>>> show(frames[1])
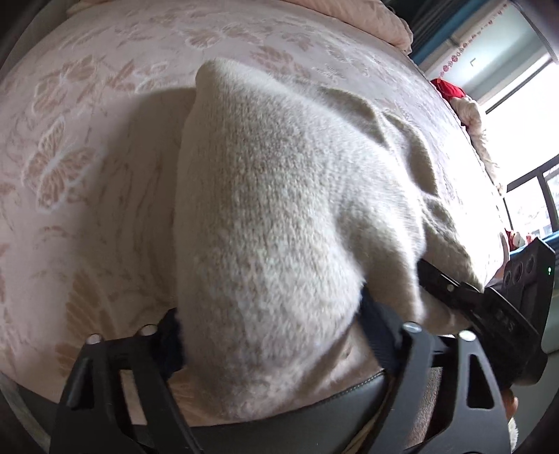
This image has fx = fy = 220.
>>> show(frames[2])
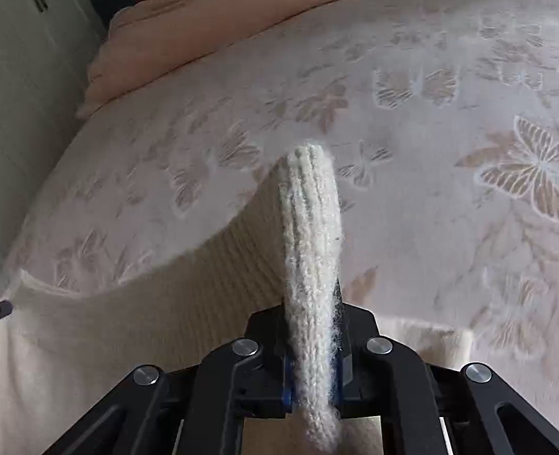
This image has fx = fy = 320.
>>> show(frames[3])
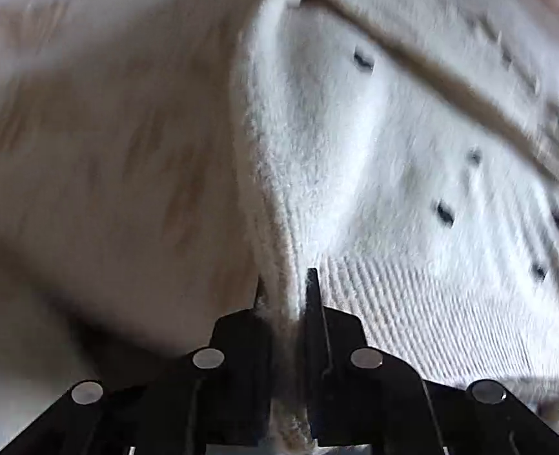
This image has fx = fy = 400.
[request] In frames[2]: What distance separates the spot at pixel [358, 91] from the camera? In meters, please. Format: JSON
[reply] {"result_m": 0.384}
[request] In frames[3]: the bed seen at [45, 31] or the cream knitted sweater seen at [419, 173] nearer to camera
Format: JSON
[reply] {"result": "bed"}
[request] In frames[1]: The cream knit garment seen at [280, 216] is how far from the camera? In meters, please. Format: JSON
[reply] {"result_m": 0.092}
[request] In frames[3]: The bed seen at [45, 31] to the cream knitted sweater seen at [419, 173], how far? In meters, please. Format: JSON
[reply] {"result_m": 0.254}
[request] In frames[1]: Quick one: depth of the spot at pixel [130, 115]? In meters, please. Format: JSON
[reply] {"result_m": 0.139}
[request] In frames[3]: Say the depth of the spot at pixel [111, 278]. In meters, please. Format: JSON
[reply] {"result_m": 0.177}
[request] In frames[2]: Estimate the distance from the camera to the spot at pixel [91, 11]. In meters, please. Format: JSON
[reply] {"result_m": 1.467}
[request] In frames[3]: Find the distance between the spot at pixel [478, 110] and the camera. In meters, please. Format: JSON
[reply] {"result_m": 0.347}
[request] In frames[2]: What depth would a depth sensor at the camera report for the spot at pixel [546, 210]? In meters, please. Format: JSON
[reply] {"result_m": 0.191}
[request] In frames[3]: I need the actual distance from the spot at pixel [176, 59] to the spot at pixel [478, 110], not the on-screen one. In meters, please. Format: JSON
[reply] {"result_m": 0.290}
